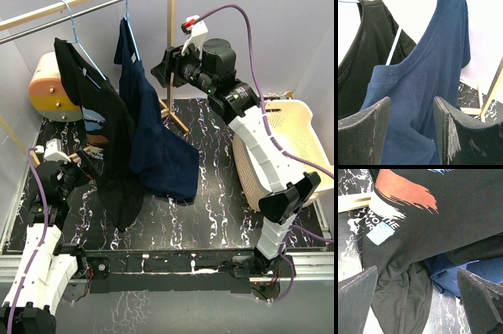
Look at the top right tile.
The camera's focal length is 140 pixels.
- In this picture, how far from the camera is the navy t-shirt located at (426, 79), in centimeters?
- 25.9 cm.
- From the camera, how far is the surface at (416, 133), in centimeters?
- 21.9 cm.
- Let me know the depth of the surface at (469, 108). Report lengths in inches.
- 21.2 in.
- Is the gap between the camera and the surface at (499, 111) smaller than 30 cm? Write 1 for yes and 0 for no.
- 0
